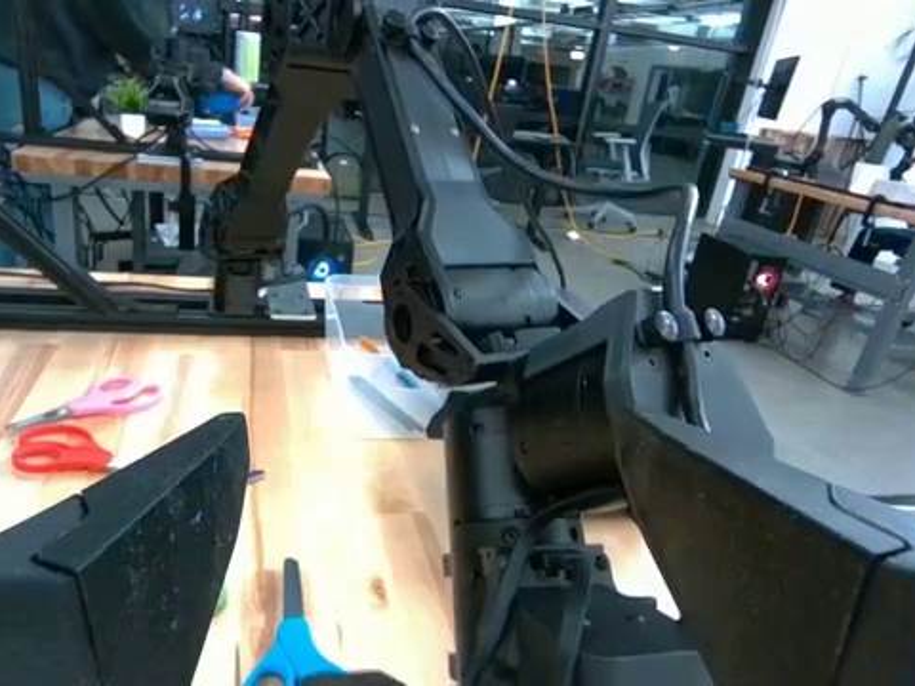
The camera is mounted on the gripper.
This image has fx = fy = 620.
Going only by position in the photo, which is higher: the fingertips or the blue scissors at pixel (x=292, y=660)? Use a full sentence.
In the photo, the fingertips appear higher than the blue scissors at pixel (x=292, y=660).
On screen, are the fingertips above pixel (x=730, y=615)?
Yes.
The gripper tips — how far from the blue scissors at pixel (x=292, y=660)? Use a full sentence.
The distance separating the blue scissors at pixel (x=292, y=660) from the fingertips is 25.8 cm.
